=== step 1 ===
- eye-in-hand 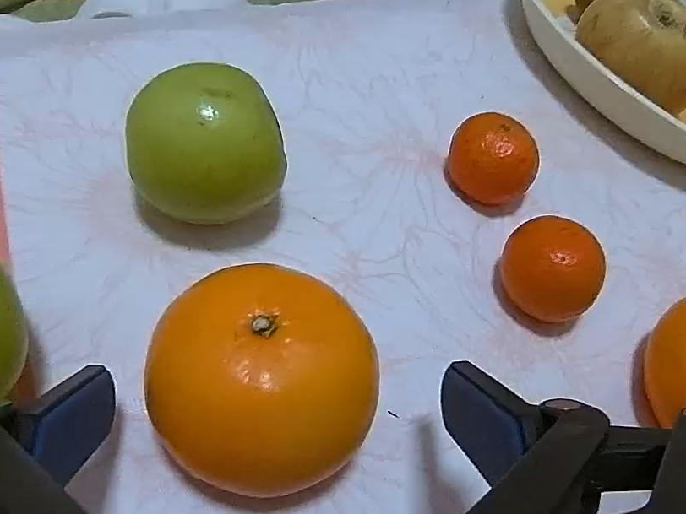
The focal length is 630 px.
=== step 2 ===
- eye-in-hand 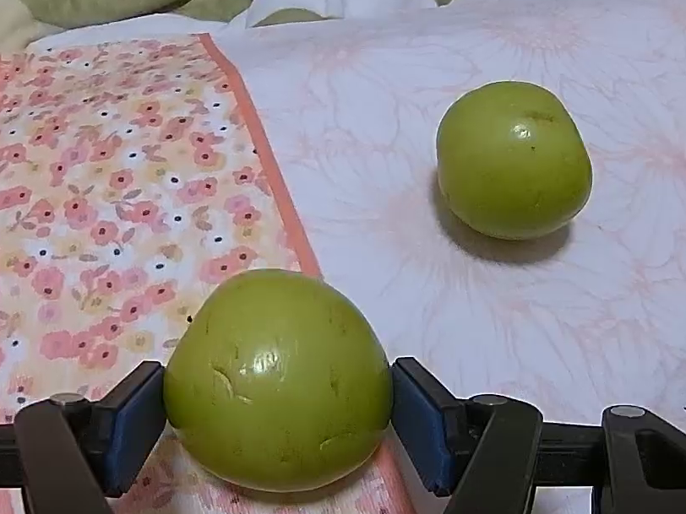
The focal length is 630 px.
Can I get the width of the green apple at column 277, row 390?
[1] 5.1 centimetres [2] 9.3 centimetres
[1]
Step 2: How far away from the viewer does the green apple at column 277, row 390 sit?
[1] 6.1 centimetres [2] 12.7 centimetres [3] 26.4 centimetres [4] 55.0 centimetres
[2]
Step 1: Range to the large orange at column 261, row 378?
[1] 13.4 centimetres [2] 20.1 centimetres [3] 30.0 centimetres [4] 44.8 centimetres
[1]
